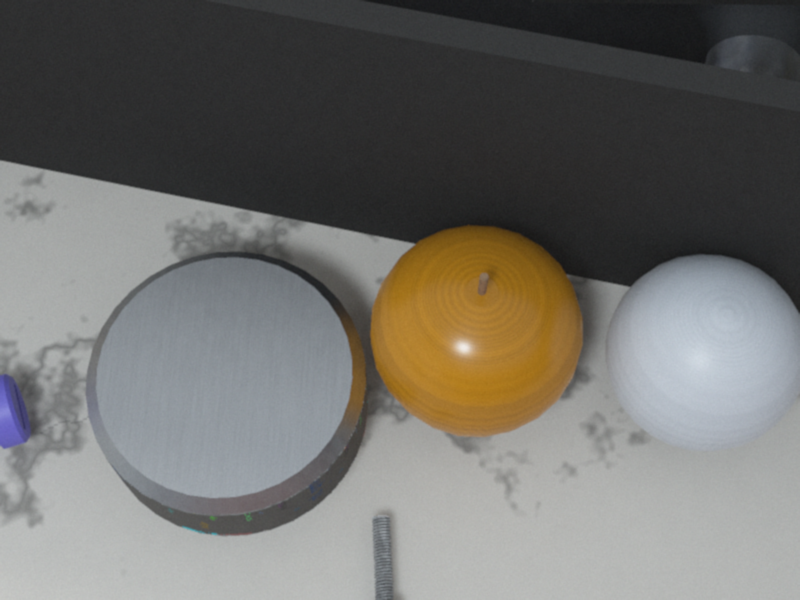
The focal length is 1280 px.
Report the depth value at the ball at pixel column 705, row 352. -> 0.365 m
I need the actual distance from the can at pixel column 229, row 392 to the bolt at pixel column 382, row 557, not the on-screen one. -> 0.069 m
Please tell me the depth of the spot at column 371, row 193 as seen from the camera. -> 0.416 m
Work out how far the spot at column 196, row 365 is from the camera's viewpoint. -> 0.387 m
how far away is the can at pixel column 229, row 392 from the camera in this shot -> 0.384 m
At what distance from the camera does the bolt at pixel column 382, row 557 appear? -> 0.393 m
